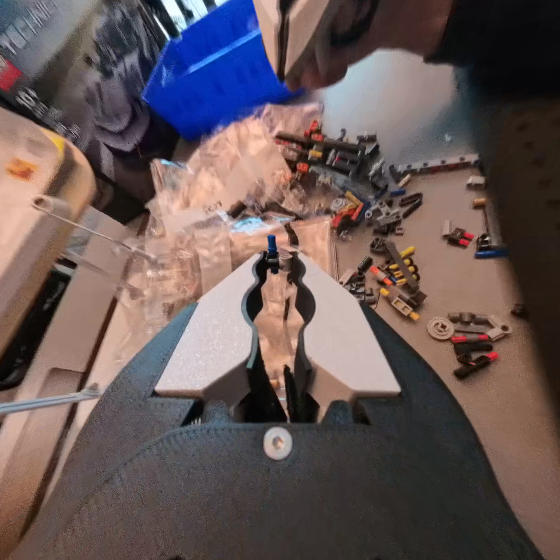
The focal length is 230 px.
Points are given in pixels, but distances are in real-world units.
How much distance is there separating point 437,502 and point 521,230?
0.23 m

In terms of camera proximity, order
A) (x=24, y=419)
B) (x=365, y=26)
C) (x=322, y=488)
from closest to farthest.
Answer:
(x=322, y=488)
(x=365, y=26)
(x=24, y=419)

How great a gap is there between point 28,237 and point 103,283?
0.930 ft

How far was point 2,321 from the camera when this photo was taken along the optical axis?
179 mm

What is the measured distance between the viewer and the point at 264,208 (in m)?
0.30

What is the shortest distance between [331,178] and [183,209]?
8.25 inches

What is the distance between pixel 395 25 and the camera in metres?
0.21

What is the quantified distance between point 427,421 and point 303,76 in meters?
0.26

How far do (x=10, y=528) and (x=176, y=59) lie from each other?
32.92 inches

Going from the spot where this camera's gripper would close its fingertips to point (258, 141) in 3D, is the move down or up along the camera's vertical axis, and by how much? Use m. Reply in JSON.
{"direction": "up", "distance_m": 0.169}

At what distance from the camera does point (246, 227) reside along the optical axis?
28.9 cm

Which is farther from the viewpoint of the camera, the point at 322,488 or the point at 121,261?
the point at 121,261

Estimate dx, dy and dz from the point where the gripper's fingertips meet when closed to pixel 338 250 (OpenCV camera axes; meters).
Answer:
(0.066, -0.018, 0.115)

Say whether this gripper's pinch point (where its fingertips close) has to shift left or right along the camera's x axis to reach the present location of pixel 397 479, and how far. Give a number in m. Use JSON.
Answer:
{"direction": "right", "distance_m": 0.022}

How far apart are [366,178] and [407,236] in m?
0.09

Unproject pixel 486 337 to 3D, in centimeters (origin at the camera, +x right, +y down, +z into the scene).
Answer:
(15.9, 4.5, 18.1)

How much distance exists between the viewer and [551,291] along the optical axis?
0.541ft

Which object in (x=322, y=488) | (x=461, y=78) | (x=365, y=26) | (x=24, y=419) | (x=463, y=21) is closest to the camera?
(x=322, y=488)

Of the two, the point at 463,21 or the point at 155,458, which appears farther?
the point at 463,21

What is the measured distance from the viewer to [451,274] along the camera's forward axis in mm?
213

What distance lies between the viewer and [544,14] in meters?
0.18

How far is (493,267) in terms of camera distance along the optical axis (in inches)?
7.94

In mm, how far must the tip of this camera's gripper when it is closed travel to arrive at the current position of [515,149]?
240

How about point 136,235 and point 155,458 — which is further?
point 136,235

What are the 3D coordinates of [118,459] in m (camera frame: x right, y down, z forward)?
(-0.034, 0.038, 0.050)

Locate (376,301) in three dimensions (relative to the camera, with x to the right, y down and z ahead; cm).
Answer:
(9.4, 2.1, 22.8)

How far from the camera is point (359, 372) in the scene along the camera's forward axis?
6.8 cm
